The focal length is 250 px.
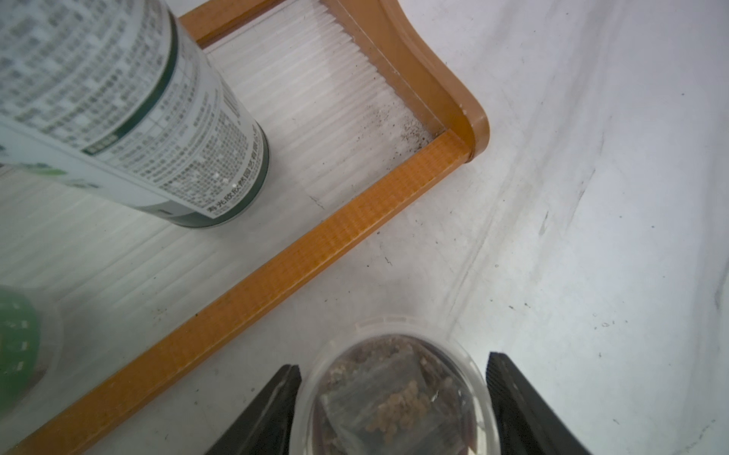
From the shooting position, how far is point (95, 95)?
2.61 inches

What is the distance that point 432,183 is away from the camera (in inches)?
5.43

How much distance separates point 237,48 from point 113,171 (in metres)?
0.130

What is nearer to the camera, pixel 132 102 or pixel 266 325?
pixel 132 102

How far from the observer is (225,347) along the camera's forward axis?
136 millimetres

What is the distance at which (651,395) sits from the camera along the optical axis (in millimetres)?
131

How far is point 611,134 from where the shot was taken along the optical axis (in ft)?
0.537

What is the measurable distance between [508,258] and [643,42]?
0.589ft

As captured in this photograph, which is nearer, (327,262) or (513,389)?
(513,389)

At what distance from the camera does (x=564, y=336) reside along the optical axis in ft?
0.457

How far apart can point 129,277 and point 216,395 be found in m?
0.077

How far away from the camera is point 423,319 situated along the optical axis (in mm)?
139

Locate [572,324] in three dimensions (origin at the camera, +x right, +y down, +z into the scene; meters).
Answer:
(0.109, 0.050, 0.140)

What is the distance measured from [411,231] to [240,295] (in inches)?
3.75

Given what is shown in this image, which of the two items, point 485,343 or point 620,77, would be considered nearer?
point 485,343

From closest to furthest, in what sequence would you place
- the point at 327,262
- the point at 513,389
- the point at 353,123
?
the point at 513,389, the point at 327,262, the point at 353,123

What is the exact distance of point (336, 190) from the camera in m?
0.152

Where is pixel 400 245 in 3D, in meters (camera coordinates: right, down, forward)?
(0.016, 0.010, 0.147)

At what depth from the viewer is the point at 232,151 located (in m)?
0.115

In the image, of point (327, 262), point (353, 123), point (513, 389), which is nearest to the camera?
point (513, 389)

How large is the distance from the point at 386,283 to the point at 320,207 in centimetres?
5.6

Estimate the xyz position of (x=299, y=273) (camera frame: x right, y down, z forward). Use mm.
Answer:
(-37, 21, 126)

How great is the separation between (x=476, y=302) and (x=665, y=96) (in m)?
0.185
